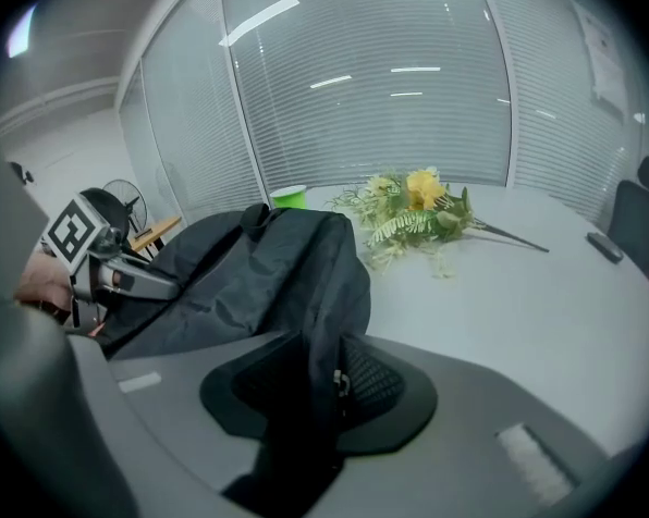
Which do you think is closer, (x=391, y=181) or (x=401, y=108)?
(x=391, y=181)

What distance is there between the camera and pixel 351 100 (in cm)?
43.4

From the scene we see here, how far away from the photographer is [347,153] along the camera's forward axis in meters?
0.56

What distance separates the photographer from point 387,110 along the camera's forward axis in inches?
16.52

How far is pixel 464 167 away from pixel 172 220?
1.66 metres

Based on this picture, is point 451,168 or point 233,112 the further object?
point 233,112

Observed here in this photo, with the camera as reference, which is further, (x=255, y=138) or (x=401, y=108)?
(x=255, y=138)

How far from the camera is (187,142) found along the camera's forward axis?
2.378 ft

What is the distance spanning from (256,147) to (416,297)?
0.87 metres

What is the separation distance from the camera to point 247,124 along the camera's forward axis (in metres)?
0.59

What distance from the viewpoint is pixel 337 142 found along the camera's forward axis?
0.54 meters

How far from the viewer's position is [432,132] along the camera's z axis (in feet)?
1.34

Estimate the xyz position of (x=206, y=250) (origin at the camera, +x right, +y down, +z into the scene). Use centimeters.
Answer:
(-15.2, -1.0, 18.4)

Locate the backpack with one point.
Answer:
(253, 271)

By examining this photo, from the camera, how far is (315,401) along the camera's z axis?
0.297 feet

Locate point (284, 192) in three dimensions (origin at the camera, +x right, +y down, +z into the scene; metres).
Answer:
(-0.080, -0.134, 0.309)

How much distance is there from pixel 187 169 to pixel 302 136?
36.70 inches

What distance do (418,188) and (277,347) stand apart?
221mm
